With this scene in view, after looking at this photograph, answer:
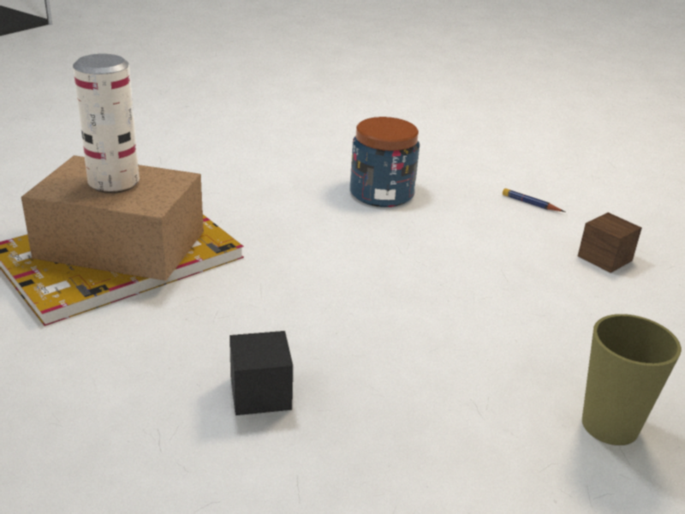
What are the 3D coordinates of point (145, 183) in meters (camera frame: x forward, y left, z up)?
(0.846, 0.211, 0.079)

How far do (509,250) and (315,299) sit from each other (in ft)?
0.851

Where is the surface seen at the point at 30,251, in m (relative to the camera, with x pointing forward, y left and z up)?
(0.859, 0.340, 0.006)

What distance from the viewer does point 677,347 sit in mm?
636

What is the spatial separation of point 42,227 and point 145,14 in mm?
1062

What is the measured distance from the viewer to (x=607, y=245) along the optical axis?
904 mm

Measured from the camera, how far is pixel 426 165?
3.743 ft

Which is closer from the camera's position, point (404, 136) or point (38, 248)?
point (38, 248)

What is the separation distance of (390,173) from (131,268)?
34.8 cm

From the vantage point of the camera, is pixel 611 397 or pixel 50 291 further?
pixel 50 291

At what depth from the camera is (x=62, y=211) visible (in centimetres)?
80.6

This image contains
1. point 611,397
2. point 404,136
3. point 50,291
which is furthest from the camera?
point 404,136

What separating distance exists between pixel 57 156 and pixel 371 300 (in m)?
0.537

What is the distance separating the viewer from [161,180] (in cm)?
85.5

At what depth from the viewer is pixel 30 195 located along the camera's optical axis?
31.87 inches

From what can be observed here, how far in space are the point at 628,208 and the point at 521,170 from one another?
0.164 m

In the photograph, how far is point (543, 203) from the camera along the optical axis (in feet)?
3.404

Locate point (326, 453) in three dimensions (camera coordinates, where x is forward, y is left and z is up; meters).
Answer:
(0.647, 0.013, -0.161)

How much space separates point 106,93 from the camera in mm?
764

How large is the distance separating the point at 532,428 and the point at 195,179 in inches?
17.25

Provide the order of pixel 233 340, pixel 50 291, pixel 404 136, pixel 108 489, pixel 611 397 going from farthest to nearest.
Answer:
pixel 404 136
pixel 50 291
pixel 233 340
pixel 611 397
pixel 108 489

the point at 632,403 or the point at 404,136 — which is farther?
the point at 404,136

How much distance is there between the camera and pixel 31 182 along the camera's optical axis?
40.58 inches
